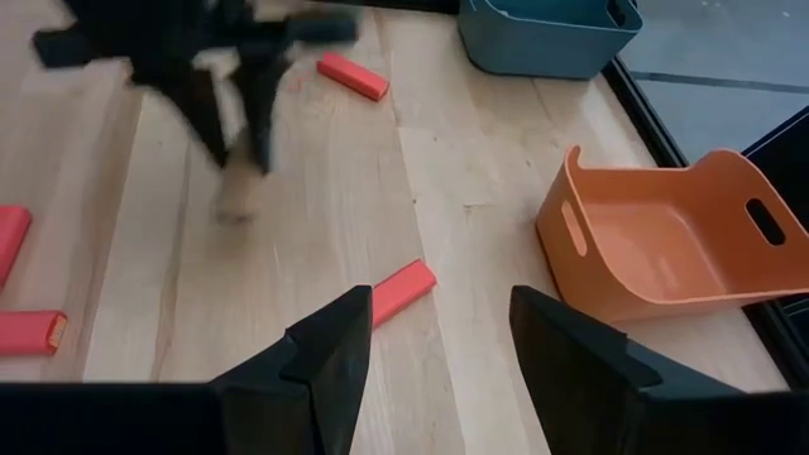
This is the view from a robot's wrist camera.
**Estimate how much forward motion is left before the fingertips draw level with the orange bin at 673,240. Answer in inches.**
11.0in.

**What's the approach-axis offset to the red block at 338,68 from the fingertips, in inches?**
14.0in.

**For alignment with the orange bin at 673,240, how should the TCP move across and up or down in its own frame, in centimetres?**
Right by 25.4cm, down by 9.7cm.

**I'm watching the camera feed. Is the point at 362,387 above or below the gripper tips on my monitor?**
Below.

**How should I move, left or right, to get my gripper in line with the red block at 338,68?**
Left.

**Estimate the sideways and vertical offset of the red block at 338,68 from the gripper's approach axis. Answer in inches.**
Left by 3.3in, up by 2.5in.

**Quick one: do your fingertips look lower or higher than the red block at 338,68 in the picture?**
Lower.

